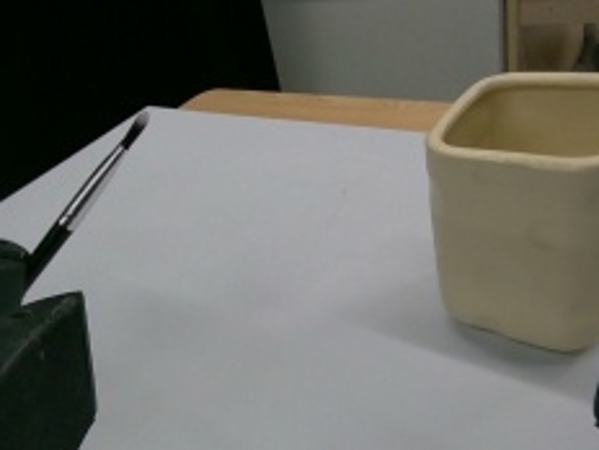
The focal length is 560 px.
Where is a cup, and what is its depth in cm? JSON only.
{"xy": [543, 138], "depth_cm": 28.0}
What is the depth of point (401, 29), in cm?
155.0
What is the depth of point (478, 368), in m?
0.277
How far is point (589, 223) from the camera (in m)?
0.215
